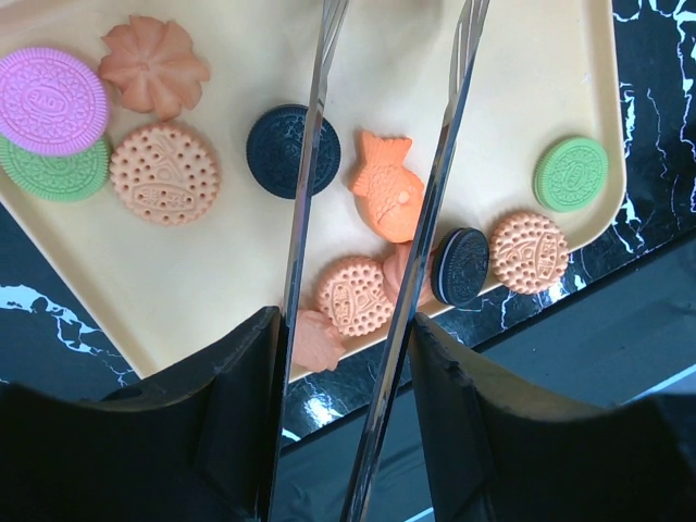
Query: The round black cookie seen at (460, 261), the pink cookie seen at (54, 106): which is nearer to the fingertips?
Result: round black cookie
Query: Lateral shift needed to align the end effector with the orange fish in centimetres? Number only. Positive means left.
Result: -2.1
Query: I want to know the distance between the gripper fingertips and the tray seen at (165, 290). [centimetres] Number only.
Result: 12.8
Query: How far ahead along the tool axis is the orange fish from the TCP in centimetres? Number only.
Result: 9.1
